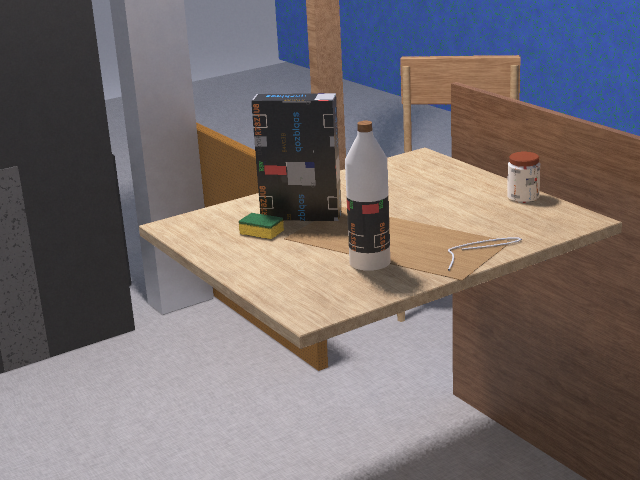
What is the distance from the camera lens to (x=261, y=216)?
2.575 metres

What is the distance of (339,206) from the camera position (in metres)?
2.620

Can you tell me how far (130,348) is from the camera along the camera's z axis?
3849mm

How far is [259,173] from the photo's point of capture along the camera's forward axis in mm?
2590

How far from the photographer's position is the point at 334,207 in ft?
8.509

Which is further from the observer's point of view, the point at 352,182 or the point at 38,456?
the point at 38,456

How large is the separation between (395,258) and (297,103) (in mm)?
423

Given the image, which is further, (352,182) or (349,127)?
(349,127)

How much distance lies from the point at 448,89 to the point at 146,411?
154.9 centimetres

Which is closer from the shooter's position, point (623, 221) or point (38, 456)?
point (623, 221)

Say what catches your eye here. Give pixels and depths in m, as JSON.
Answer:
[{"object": "box", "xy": [297, 156], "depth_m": 2.558}]

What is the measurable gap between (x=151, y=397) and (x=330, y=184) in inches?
50.51

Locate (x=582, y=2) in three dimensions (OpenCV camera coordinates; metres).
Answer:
(1.234, -1.116, 5.227)

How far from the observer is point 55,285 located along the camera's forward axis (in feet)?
12.279

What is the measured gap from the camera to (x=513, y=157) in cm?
263.7

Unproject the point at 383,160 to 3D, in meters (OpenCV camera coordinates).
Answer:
(0.130, -0.162, 2.270)

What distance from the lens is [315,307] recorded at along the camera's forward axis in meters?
2.203

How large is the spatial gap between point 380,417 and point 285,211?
993mm
